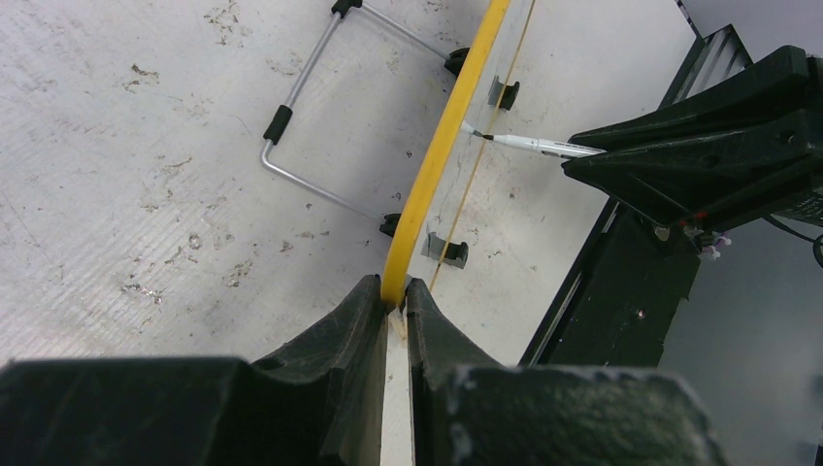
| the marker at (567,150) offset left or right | right: 0.107 metres |
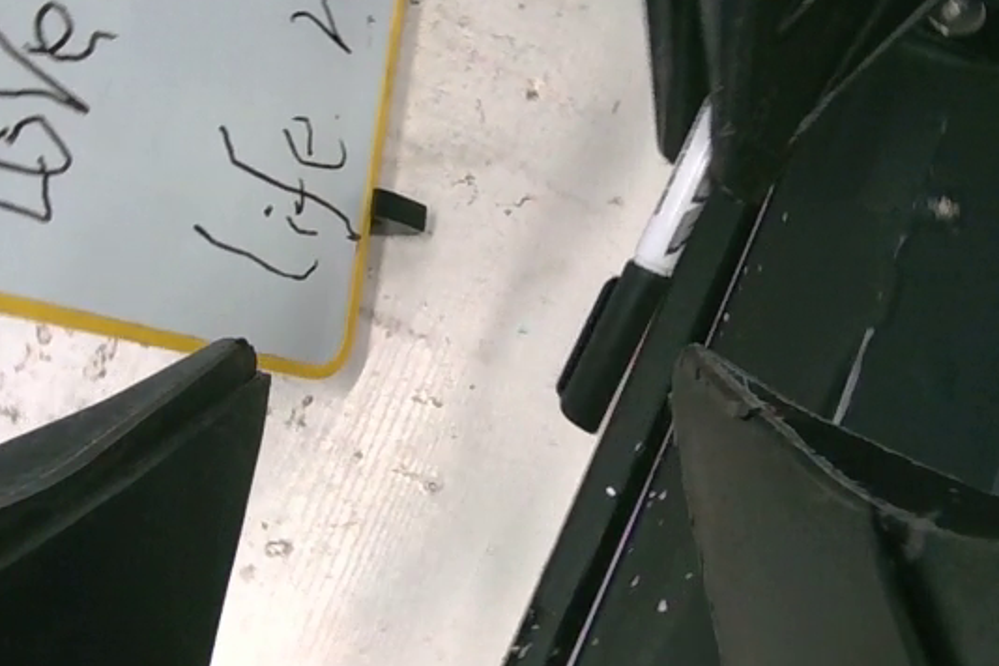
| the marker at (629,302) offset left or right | right: 0.037 metres |
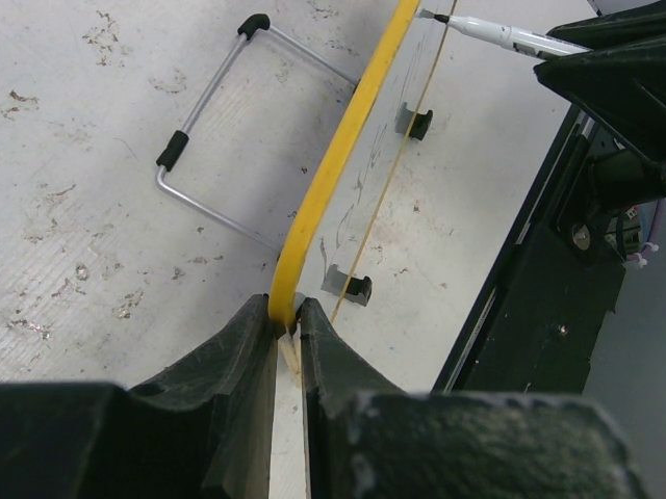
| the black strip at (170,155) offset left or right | left: 0.082 metres |
